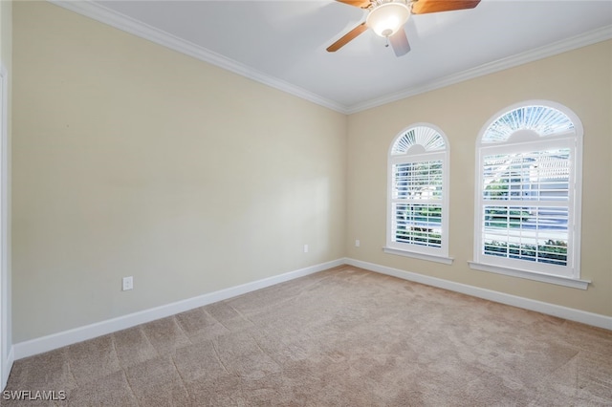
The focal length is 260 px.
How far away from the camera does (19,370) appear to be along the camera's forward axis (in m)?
1.84

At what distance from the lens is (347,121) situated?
15.8ft

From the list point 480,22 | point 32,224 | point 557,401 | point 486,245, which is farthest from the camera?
point 486,245

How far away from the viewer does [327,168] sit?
4.50 meters

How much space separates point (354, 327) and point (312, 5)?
2.96 m

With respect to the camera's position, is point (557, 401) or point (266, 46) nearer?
point (557, 401)

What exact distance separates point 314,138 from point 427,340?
125 inches

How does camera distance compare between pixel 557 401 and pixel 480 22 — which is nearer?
pixel 557 401

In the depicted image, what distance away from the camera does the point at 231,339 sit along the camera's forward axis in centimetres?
230

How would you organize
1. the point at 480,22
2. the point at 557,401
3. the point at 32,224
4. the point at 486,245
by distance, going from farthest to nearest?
the point at 486,245 > the point at 480,22 > the point at 32,224 > the point at 557,401

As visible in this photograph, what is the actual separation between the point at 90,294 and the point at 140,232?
0.64 m

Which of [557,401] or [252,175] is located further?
[252,175]

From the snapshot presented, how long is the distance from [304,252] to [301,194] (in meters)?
0.93

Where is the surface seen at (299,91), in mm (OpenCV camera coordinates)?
(-94, -1706, 3939)

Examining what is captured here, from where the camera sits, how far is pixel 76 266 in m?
2.21

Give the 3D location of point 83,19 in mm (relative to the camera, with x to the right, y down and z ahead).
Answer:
(-1917, -1587, 2236)

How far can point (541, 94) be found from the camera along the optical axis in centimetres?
286

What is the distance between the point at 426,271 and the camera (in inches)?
149

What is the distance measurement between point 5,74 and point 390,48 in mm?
3237

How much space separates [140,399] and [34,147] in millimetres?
2022

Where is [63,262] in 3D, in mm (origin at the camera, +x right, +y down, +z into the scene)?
(-2010, 488, 2150)

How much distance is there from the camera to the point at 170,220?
8.94 ft

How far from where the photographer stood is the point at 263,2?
2.19 metres
